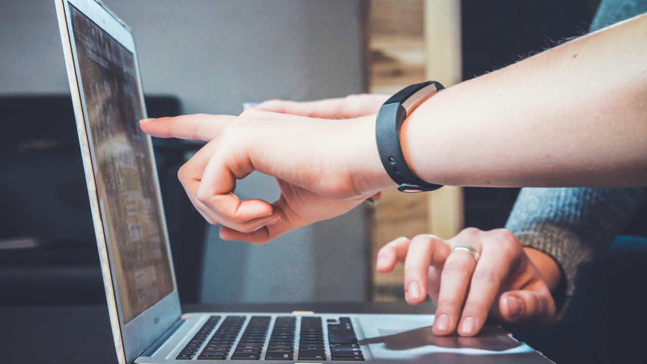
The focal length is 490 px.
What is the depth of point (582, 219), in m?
0.40
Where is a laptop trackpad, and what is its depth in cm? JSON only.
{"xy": [446, 342], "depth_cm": 28.7}
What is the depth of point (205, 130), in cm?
29.1
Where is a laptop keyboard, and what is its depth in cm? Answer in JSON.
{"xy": [275, 340], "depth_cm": 27.4}
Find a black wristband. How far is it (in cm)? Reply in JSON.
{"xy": [392, 134], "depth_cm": 24.7}
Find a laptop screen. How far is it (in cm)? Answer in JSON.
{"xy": [122, 169], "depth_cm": 28.4}
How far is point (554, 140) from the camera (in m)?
0.21
